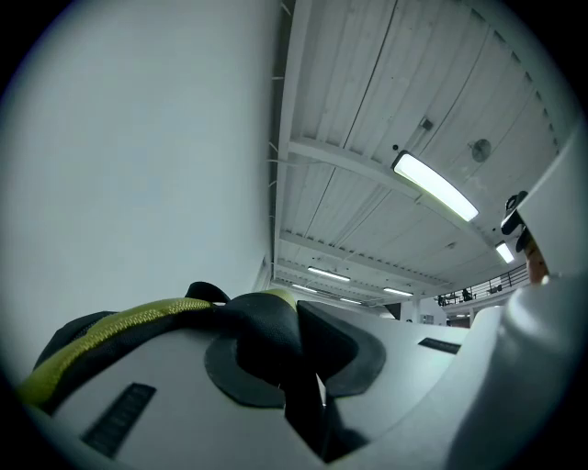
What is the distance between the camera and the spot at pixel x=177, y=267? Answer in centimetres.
54 centimetres.
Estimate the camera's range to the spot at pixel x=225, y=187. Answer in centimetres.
78 centimetres.
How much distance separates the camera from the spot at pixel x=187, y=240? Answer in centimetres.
58 centimetres.
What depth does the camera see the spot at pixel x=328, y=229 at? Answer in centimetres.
216 centimetres.
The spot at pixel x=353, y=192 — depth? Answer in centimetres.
143 centimetres.
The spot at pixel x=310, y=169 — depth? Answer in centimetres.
137 centimetres.
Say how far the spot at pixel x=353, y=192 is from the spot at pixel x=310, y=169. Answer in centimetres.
54 centimetres.
